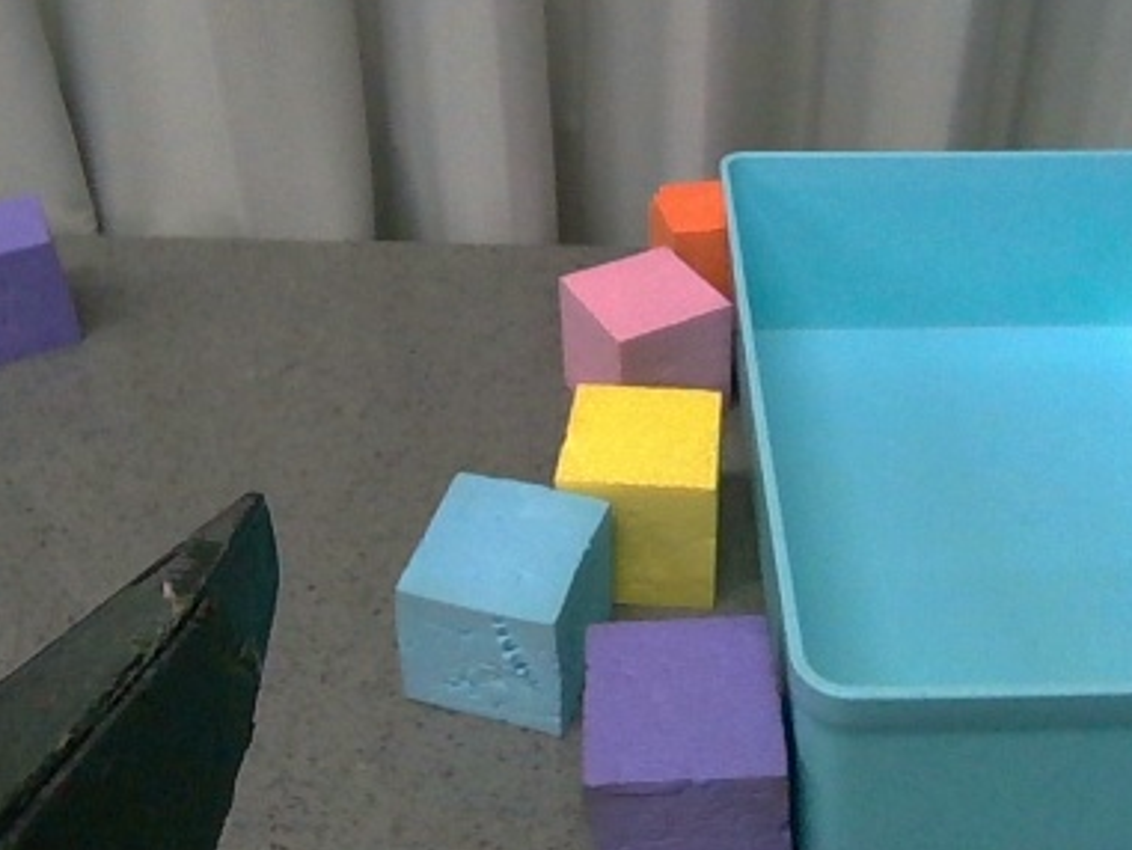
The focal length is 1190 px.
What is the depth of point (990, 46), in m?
0.677
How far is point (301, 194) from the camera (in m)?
0.712
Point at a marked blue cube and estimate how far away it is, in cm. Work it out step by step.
Position in the image: (506, 595)
Endpoints: (476, 714), (531, 482)
Size in pixels = √((531 − 476)² + (714 − 482)²) = 238 px
Actual size ≈ 8.3 cm
Distance from the camera = focal length × actual size / size in pixels = 1190 × 8.3 / 238 = 41.5 cm
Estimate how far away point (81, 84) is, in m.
0.702
